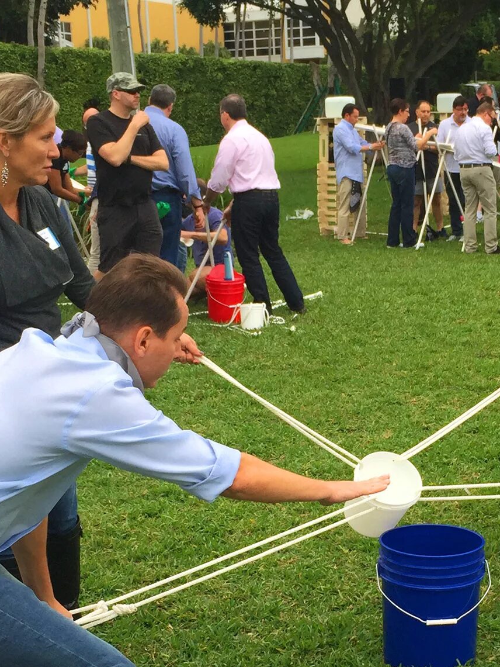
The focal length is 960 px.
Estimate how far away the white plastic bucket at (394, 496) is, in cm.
344.7
